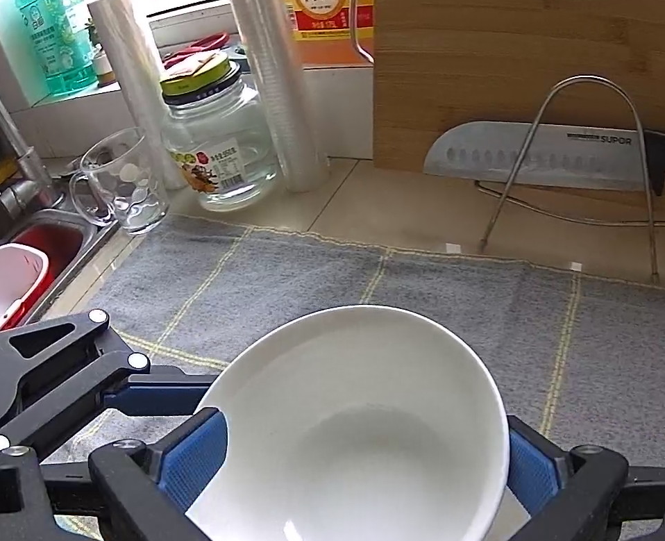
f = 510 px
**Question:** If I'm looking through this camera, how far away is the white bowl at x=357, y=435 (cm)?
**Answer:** Its depth is about 15.6 centimeters.

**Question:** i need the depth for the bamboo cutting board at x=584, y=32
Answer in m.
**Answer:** It's roughly 0.302 meters from the lens.

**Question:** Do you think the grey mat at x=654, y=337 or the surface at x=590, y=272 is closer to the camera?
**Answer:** Should be the grey mat at x=654, y=337.

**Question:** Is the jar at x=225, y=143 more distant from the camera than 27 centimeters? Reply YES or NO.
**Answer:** YES

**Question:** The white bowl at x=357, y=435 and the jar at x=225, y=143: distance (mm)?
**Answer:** Looks like 381 millimeters.

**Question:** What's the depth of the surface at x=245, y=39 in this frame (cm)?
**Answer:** 42.6 centimeters.

